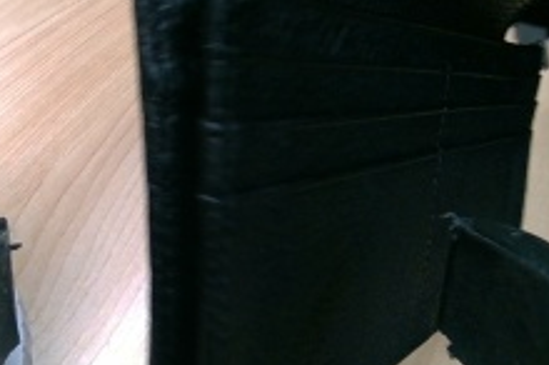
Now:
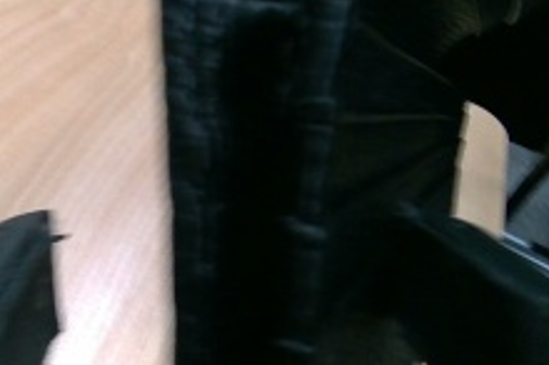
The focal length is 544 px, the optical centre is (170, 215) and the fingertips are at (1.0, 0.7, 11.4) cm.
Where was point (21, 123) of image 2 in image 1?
[95, 89]
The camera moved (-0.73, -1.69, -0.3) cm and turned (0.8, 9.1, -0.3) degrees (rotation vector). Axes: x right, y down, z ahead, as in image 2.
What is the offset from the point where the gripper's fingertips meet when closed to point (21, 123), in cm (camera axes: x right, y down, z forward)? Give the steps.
Same point in image 1: (95, 89)
Lens distortion: small
Without the rotation = (95, 89) rotated by (-0.8, -9.1, 0.3) degrees = (5, 92)
Parallax in y = 92 − 123 = -31 px
Pixels from centre = 92 − 215 = -123 px
Depth = (focal length × move down − pixels from centre × move ahead) ÷ parallax = (544 × (-1.69) − (-123) × (-0.3)) ÷ (-31) = (-919.36 − 36.9) ÷ (-31) = -956.26 ÷ (-31) = 30.8 cm
Right of the camera = (x − centre x) × depth ÷ focal length = (21 − 170) × 30.8 ÷ 544 = -8.4 cm
Down from the camera = (y − centre y) × depth ÷ focal length = (123 − 215) × 30.8 ÷ 544 = -5.2 cm
From the fingertips = (right, down, depth) − fingertips = (-8.4, -5.2, 30.8) − (1.0, 0.7, 11.4) = (-9.4, -5.9, 19.4) cm
If I closed now, would that point be between the fingertips? no
